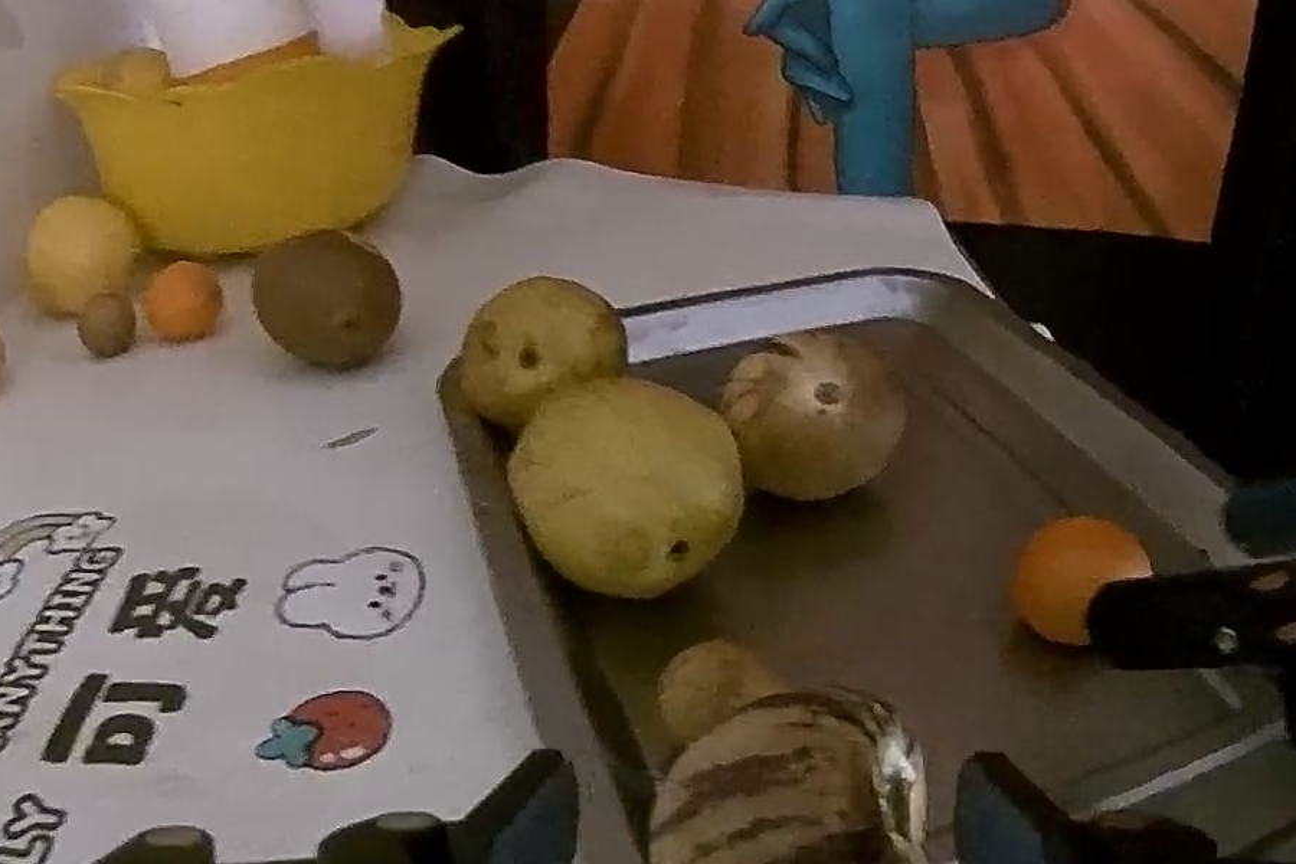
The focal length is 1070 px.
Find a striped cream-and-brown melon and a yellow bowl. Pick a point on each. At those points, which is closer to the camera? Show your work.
Striped cream-and-brown melon: pixel (784, 851), depth: about 15.4 cm
Yellow bowl: pixel (264, 156), depth: about 42.7 cm
Comparison: 15.4 < 42.7
Closer to the camera: striped cream-and-brown melon
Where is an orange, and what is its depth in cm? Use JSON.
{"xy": [1072, 559], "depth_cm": 24.4}
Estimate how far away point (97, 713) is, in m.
0.21
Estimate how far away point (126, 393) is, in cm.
35.2
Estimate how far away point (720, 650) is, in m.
0.22
